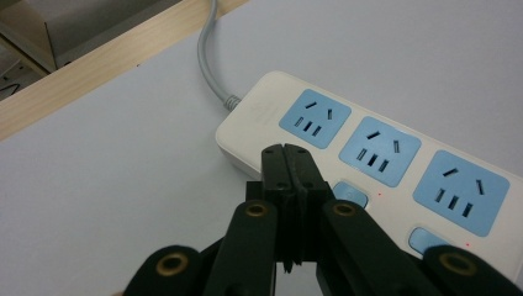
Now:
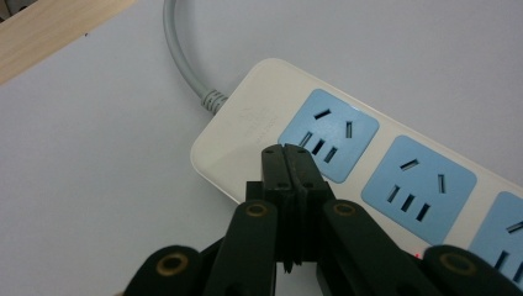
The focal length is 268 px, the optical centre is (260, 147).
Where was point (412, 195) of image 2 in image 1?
[375, 155]
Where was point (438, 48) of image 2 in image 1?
[401, 66]
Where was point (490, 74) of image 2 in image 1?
[441, 83]
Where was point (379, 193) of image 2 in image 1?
[351, 154]
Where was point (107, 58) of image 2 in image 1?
[152, 80]
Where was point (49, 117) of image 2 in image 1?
[105, 123]
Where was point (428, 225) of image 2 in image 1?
[387, 174]
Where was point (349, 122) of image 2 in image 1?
[330, 110]
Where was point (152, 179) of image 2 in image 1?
[182, 164]
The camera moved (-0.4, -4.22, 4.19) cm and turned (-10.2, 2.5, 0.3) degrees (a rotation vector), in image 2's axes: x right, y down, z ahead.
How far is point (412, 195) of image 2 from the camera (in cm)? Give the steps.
Same point in image 1: (375, 155)
Lens distortion: small
Without the rotation = (375, 155) rotated by (10.2, -2.5, -0.3) degrees = (362, 107)
Disparity in y = 107 - 195 = -88 px
Pixels from centre = 107 - 147 = -40 px
Depth = (focal length * move down - pixels from centre * move ahead) / disparity = (268 * (-4.22) - (-40) * 4.19) / (-88) = (-1130.96 - (-167.6)) / (-88) = -963.36 / (-88) = 10.9 cm
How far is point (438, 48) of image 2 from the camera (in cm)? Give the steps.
Same point in image 1: (401, 66)
Lens distortion: small
Without the rotation = (401, 66) rotated by (10.2, -2.5, -0.3) degrees = (395, 12)
Disparity in x = 395 - 438 = -43 px
Pixels from centre = 395 - 260 = 135 px
Depth = (focal length * move right - pixels from centre * move ahead) / disparity = (268 * (-0.4) - 135 * 4.19) / (-43) = (-107.2 - 565.65) / (-43) = -672.85 / (-43) = 15.6 cm
